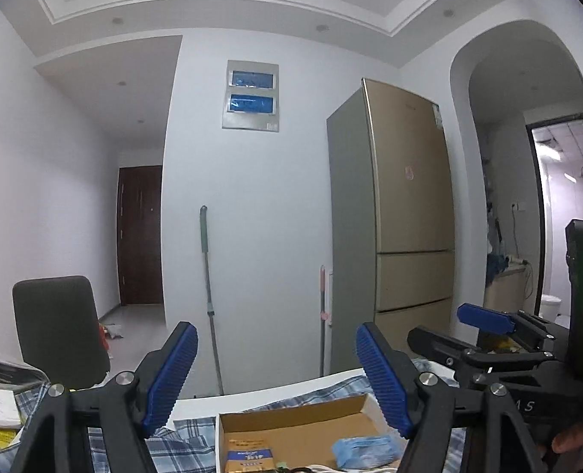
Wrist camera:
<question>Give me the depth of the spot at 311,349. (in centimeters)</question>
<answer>148.6 cm</answer>
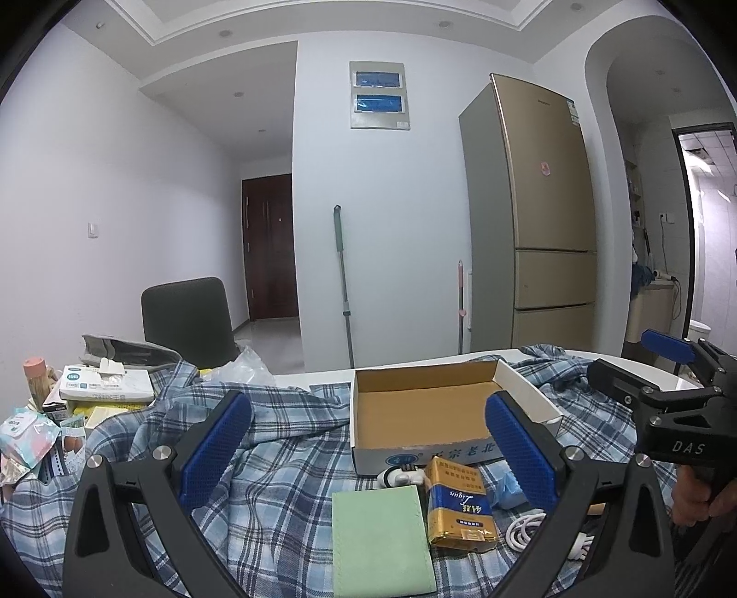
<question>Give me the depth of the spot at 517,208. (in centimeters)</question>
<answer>96.8 cm</answer>
